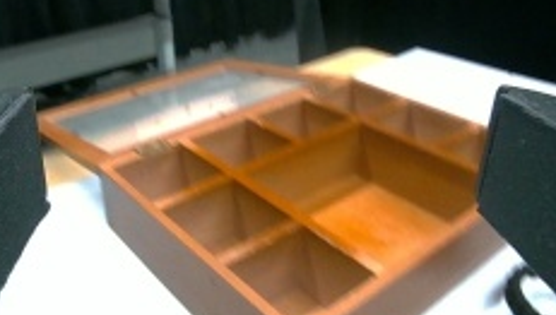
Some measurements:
1. which of the spot at pixel (123, 46) and the spot at pixel (549, 171) does the camera see from farther away
Tell me briefly.
Looks like the spot at pixel (123, 46).
2. please estimate depth for the spot at pixel (432, 272)
Tell me briefly.
About 29.9 cm.
3. What's the z-distance of the spot at pixel (256, 270) from the camera? Tell me briefly.
Looks like 29.2 cm.
4. What's the distance from my viewpoint to the spot at pixel (518, 13)? Tell me briefly.
Close to 116.6 cm.
5. What depth would a depth sensor at the camera report for the spot at pixel (280, 63)? Tell me briefly.
I'd estimate 245.1 cm.
6. How far away does the spot at pixel (169, 301) sit from the point where this was shot? Tell me briefly.
Close to 31.8 cm.
7. Estimate the real-world distance between the spot at pixel (256, 270) and the spot at pixel (123, 46). Tell me briefly.
My estimate is 171.4 cm.
